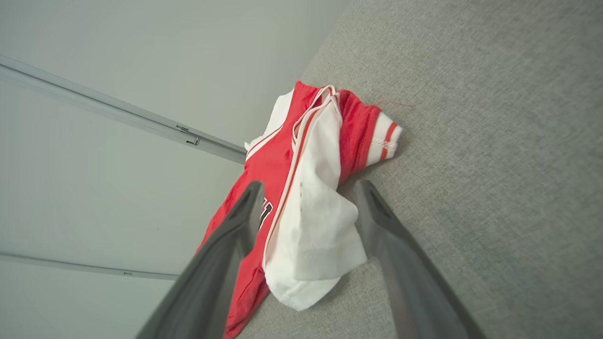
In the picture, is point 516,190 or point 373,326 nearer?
point 516,190

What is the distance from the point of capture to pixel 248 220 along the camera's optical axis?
84 millimetres

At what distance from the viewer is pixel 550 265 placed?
3.42 inches

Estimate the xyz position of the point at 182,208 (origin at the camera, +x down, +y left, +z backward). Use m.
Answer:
(0.160, 0.471, -0.924)

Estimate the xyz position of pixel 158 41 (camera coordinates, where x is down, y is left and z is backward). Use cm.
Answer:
(-29.7, 33.1, -53.6)

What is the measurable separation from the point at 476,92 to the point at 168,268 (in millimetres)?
1444

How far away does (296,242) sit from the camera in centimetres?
11.5

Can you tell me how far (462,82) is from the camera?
0.426 ft

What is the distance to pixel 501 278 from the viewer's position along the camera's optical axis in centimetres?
9.8

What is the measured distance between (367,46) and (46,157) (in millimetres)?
917

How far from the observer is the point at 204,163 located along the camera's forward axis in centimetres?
80.8

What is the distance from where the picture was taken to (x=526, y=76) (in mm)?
106

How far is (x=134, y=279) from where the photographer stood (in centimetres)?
112.5

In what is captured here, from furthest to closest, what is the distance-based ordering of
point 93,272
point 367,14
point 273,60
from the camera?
point 93,272
point 273,60
point 367,14

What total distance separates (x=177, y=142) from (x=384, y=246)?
78.1 cm

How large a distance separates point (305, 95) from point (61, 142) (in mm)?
775

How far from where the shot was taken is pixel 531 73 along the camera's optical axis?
10.5 cm

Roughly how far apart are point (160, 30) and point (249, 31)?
0.202m

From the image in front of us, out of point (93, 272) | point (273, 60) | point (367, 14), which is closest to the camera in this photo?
point (367, 14)

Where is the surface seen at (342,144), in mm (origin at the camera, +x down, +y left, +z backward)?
(-16, -28, -157)

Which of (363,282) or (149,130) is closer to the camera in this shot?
(363,282)

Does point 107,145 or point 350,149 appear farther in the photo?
point 107,145

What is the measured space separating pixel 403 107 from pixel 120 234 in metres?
1.163
